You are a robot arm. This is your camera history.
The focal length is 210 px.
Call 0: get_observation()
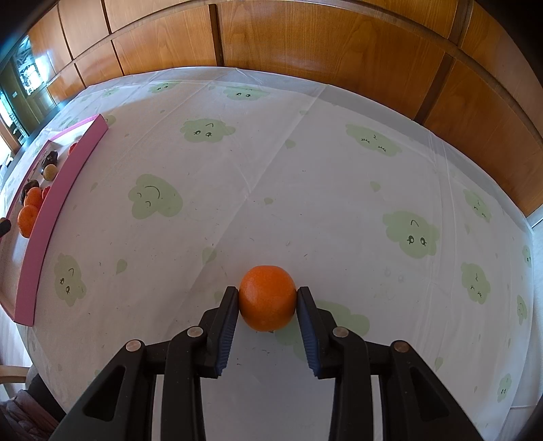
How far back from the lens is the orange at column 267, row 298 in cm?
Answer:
10.8 centimeters.
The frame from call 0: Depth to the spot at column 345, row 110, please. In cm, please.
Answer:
22.5 centimeters.
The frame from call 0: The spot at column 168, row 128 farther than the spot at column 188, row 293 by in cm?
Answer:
7.4 centimeters.
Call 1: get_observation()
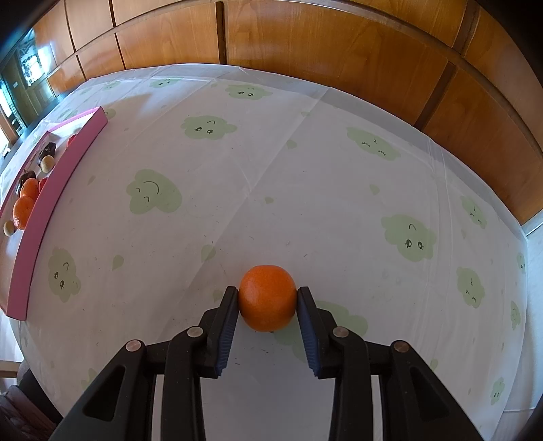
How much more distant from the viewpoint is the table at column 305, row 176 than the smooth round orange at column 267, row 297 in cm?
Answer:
7.1 centimeters.
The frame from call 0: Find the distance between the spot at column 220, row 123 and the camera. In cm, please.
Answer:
21.0 centimeters.
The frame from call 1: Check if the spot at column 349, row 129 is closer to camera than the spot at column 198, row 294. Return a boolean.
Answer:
False
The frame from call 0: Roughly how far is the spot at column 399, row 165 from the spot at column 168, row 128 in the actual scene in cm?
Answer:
27.5 centimeters.
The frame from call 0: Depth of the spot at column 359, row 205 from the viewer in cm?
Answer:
16.7 centimeters.
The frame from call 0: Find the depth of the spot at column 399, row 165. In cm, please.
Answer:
18.9 centimeters.
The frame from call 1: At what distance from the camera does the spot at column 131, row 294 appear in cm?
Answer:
12.7 centimeters.
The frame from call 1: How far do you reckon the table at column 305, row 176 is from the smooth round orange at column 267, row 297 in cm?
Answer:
11.6 centimeters.
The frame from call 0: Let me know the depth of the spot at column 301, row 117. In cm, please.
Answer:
21.4 centimeters.
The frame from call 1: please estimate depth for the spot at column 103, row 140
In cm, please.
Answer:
19.4 centimeters.
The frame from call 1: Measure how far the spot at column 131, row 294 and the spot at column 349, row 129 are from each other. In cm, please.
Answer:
27.8 centimeters.
